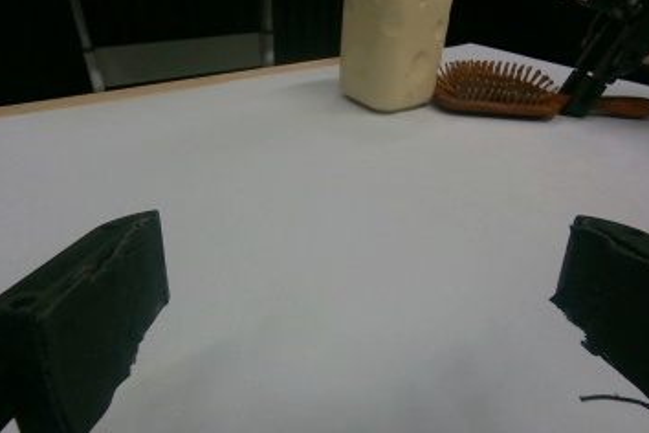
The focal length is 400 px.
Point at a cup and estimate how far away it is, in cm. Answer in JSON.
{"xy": [395, 46], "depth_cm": 36.2}
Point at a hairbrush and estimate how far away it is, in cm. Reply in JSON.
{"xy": [495, 90], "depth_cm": 41.4}
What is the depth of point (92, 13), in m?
1.470
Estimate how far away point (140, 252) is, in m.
0.081
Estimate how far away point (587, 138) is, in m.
0.377
